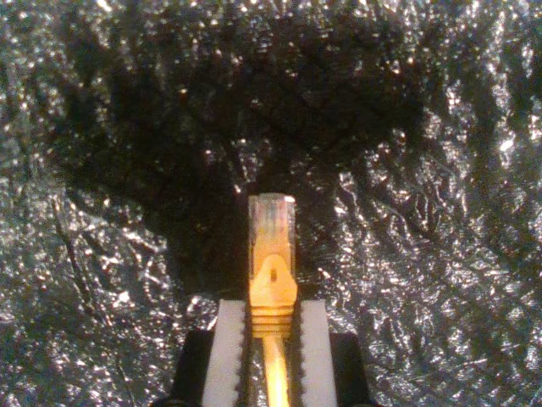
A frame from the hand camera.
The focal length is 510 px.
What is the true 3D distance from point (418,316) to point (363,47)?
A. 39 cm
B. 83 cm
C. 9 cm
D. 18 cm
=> C
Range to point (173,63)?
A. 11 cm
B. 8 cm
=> A
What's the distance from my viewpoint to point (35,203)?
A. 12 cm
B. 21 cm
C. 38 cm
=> A
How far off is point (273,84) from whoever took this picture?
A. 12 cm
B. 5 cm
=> A
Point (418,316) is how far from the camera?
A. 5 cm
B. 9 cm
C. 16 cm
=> C
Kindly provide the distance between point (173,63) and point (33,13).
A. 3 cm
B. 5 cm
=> A
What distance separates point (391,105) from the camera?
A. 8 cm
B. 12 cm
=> B
